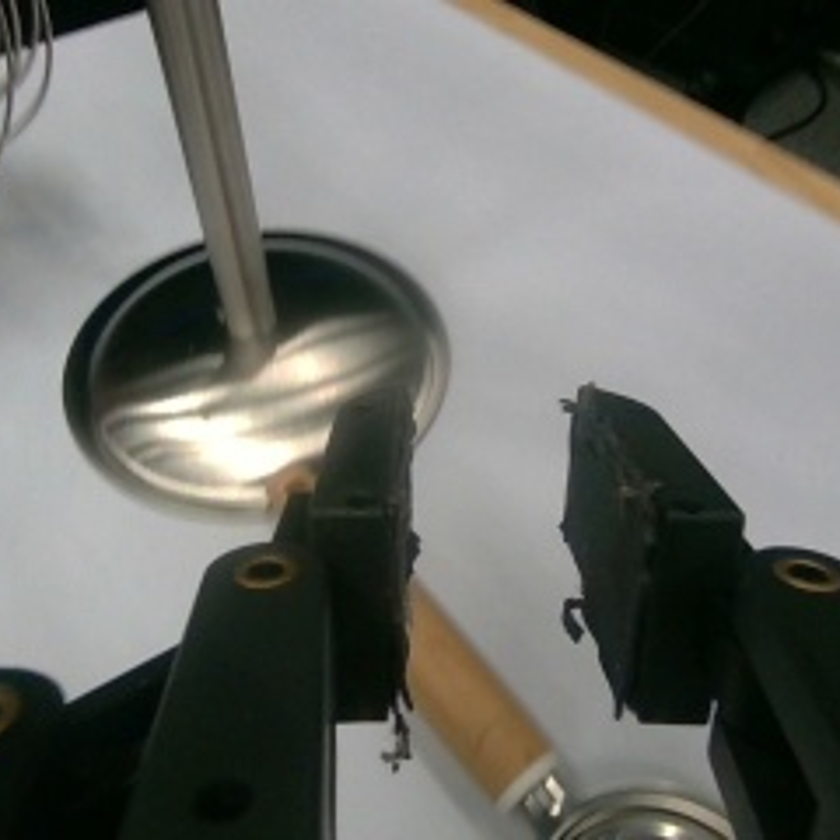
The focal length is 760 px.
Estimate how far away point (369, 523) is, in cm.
7.4
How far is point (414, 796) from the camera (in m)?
0.205
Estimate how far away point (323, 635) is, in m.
0.062
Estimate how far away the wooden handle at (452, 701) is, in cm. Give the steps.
Actual span: about 2.2 cm
Endpoints: (427, 723), (492, 669)
Apparent span = sqrt((492 - 427)^2 + (723 - 669)^2) = 85 px
Distance = focal length * actual span / apparent span = 760 * 2.2 / 85 = 19.7 cm
